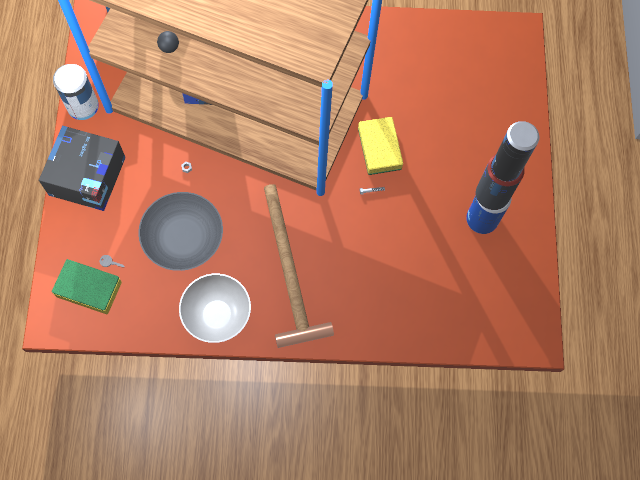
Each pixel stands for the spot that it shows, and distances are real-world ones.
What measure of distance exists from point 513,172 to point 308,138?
1.210 feet

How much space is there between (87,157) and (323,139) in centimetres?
49.5

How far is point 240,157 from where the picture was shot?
5.983ft

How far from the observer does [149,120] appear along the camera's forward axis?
1.847m

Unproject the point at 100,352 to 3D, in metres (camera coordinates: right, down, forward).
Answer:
(-0.419, 0.215, 1.703)

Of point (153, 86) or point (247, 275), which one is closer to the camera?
point (247, 275)

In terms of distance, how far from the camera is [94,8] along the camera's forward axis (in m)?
1.956

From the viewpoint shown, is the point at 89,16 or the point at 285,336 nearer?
the point at 285,336

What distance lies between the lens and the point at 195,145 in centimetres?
184.9

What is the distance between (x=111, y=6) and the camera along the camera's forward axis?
145.9 cm

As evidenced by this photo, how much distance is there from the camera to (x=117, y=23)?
1680 millimetres

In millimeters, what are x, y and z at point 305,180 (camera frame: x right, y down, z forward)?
(-29, -121, 1810)

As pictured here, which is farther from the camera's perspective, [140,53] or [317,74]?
[140,53]

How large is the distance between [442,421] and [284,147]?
0.930 meters

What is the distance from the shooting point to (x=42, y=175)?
1733mm

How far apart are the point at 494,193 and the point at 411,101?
374 mm

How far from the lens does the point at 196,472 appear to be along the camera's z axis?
2.287 metres
